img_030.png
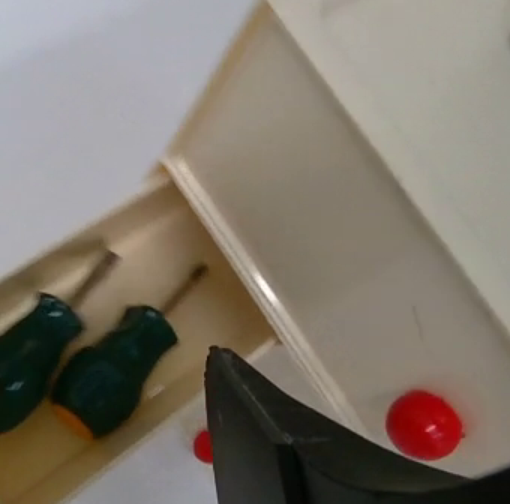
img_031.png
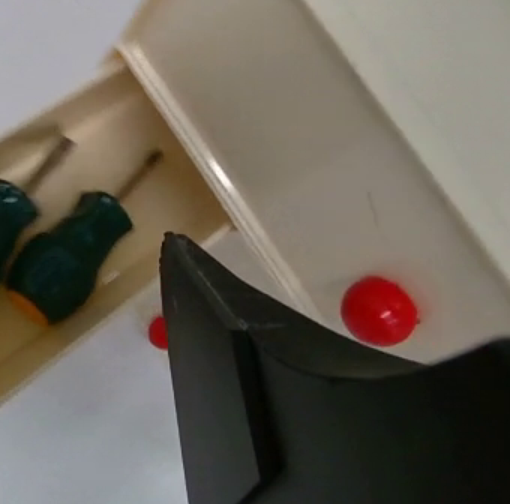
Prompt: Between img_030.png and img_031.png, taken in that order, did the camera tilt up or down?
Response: down

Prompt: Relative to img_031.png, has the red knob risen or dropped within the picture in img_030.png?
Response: dropped

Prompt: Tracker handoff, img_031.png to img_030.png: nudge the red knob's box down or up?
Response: down

